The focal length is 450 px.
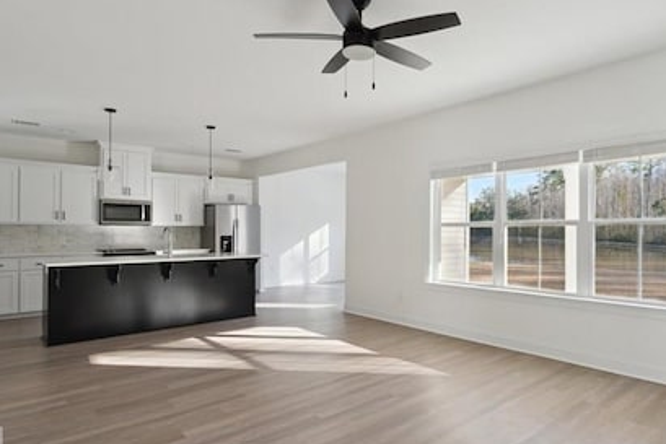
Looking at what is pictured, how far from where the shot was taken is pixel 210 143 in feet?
26.3

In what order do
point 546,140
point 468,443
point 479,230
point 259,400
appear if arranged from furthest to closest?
point 479,230
point 546,140
point 259,400
point 468,443

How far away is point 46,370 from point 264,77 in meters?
3.35

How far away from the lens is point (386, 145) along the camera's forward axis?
20.6 feet

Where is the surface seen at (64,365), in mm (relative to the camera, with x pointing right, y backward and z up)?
(-2464, -4421, -1334)

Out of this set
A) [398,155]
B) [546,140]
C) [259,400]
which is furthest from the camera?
[398,155]

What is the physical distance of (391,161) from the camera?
6.18m

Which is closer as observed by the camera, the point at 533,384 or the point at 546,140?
the point at 533,384

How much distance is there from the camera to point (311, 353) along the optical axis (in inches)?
181

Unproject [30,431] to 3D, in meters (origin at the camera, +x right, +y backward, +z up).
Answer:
(-1.85, -2.95, -1.30)

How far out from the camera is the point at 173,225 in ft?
28.2

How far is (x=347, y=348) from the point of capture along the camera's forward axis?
4.76 metres

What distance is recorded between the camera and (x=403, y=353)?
4.54 m

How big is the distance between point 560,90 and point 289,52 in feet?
8.67

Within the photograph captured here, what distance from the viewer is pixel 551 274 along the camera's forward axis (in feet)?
14.4

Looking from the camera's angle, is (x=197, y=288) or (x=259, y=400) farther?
(x=197, y=288)

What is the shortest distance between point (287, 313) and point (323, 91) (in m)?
3.51

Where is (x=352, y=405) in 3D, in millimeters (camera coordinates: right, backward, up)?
(156, -3207, -1324)

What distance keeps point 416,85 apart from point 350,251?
303 cm

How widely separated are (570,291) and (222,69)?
3981 mm

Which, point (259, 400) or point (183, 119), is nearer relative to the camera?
point (259, 400)

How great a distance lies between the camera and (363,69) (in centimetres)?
416

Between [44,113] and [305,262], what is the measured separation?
5.82 m
